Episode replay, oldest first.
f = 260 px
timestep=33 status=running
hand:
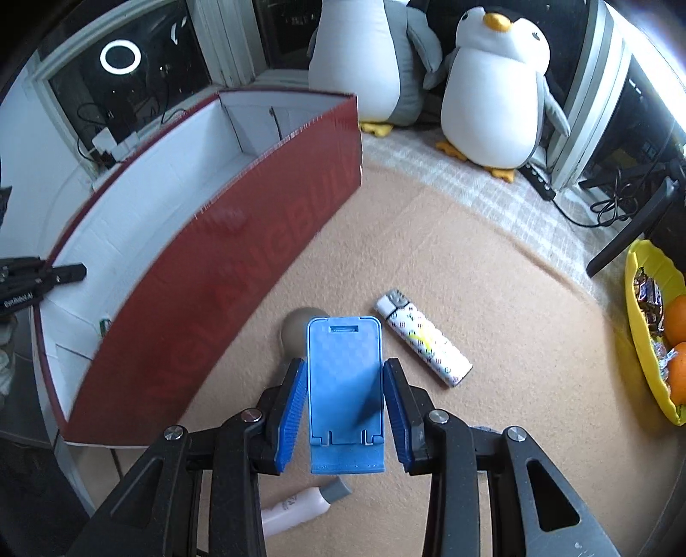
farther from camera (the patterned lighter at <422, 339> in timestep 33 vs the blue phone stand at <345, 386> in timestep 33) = patterned lighter
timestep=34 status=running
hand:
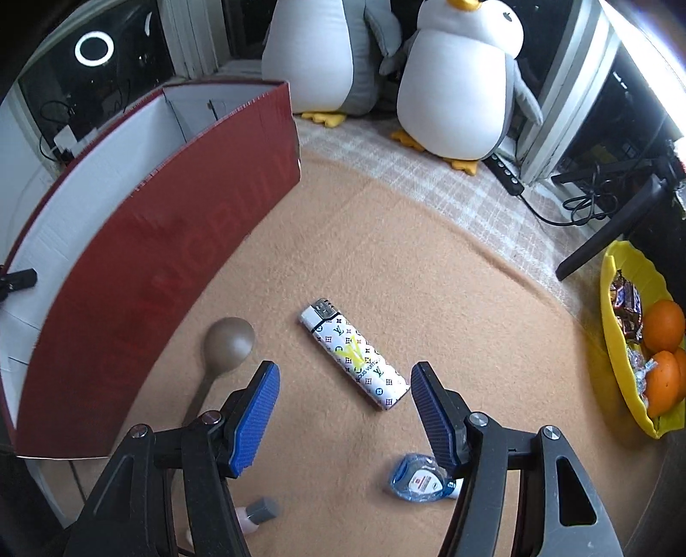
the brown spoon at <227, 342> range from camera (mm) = 161
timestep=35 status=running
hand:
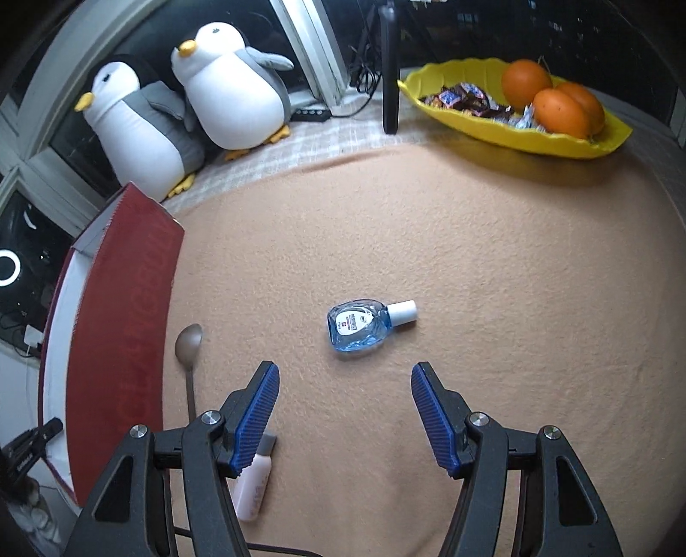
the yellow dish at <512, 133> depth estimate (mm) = 152
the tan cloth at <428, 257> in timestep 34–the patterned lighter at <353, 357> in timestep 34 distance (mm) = 101
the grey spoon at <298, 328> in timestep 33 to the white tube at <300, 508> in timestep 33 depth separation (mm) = 60
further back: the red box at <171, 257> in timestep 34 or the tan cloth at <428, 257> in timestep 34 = tan cloth
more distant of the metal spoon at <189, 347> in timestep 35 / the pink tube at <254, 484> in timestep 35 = metal spoon
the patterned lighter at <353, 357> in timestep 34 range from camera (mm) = 158
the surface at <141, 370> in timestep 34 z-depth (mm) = 145
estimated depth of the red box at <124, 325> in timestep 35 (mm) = 176
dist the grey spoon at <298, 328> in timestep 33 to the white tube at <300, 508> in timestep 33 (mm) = 125
